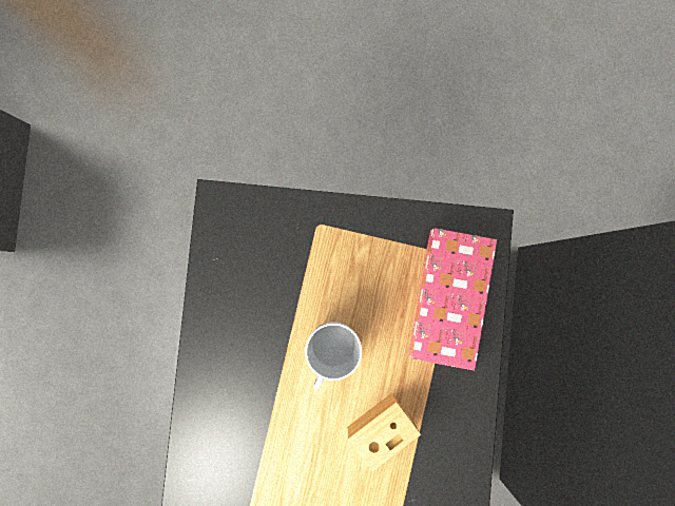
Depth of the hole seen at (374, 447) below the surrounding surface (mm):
17
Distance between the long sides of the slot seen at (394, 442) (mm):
14
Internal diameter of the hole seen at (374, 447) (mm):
19
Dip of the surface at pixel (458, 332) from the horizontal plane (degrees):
0
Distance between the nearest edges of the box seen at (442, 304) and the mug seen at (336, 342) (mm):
91
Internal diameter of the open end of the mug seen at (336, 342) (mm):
87
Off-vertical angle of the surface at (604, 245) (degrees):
0
